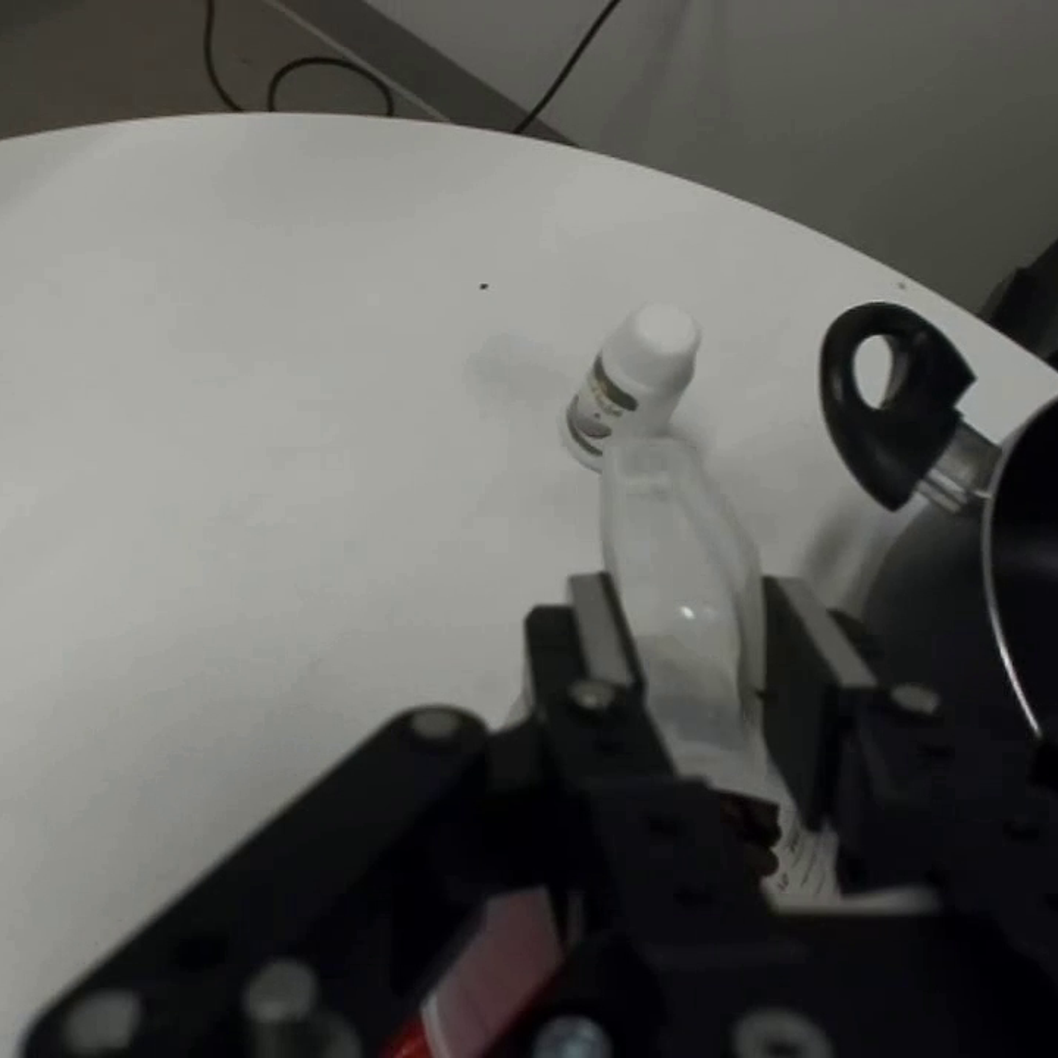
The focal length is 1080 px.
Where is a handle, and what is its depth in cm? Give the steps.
Location: (913, 450)
Endpoints: (871, 304), (929, 496)
Size in pixels = sqrt((929 - 871)**2 + (496 - 304)**2) = 201 px
Physical size ~ 7.1 cm
Depth = focal length * physical size / size in pixels = 1080 * 7.1 / 201 = 38.1 cm
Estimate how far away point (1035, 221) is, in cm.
124.7
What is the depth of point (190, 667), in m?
0.370
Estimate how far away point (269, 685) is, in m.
0.374
